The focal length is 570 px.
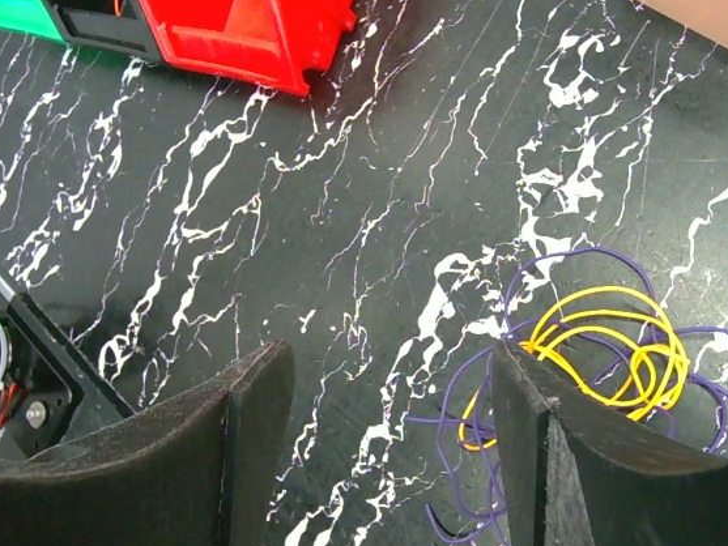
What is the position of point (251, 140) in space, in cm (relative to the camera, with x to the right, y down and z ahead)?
(-7.5, -8.9, 39.4)

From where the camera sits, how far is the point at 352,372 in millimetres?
329

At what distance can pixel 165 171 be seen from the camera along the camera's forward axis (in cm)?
43.1

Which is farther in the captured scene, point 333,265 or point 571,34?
point 333,265

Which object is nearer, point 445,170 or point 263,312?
point 445,170

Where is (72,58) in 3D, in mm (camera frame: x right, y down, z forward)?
(-247, -183, 509)

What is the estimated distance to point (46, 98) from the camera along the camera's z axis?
1.704 ft

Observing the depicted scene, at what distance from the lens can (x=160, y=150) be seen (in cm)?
43.7

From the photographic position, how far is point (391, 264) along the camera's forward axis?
32.7cm

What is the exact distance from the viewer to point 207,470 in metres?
0.09

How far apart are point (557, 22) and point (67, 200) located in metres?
0.40

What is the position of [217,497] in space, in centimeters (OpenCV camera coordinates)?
(-2.4, 3.7, 9.4)

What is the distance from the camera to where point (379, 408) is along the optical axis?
317mm

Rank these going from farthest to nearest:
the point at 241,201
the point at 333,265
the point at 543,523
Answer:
the point at 241,201 > the point at 333,265 > the point at 543,523

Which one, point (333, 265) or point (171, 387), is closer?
point (333, 265)

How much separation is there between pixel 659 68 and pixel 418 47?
13.7 cm

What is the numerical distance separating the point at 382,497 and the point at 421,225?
0.15 m

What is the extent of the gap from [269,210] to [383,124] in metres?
0.09

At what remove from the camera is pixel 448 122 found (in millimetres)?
321

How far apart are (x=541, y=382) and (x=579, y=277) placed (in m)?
0.18

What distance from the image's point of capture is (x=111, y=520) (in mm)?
62

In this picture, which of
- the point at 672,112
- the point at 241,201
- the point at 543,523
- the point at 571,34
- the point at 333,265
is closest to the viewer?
the point at 543,523

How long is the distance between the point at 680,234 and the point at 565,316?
2.59 inches
